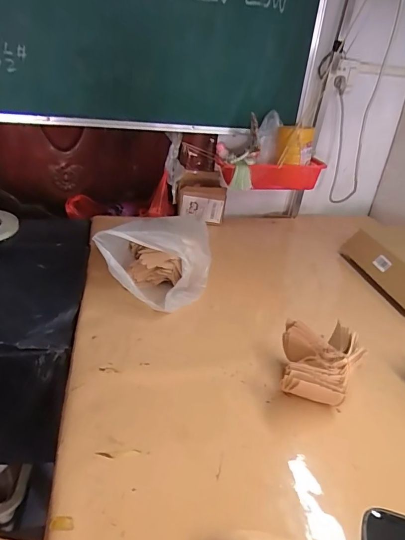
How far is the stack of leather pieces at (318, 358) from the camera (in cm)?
64.1
